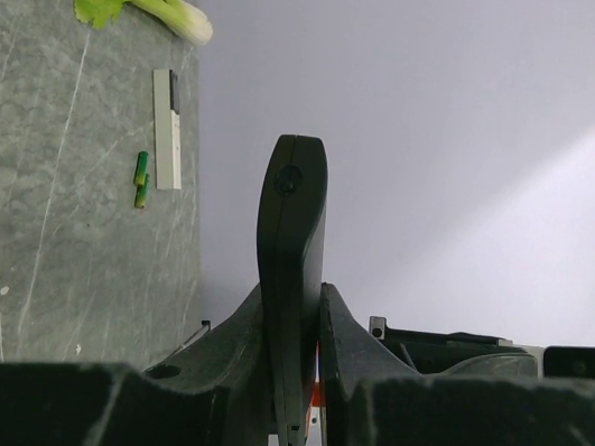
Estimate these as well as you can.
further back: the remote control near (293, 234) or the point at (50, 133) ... point at (50, 133)
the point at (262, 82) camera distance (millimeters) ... 841
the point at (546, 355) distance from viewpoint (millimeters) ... 255
